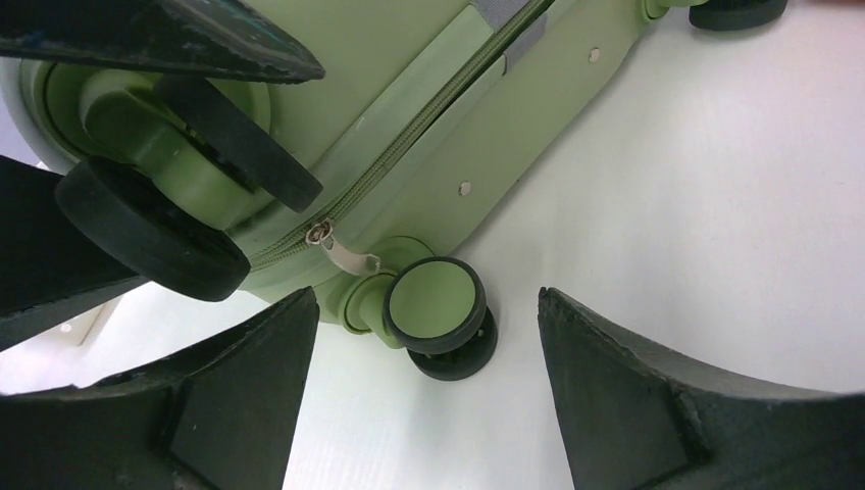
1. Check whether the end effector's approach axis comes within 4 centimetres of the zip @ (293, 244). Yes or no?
no
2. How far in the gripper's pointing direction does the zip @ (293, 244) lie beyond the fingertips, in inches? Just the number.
1.7
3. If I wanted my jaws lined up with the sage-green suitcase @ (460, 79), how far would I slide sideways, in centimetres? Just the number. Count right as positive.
+1.5
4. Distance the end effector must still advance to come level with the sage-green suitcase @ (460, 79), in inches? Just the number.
4.2
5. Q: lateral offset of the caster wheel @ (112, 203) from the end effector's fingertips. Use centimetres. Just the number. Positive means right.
-7.9
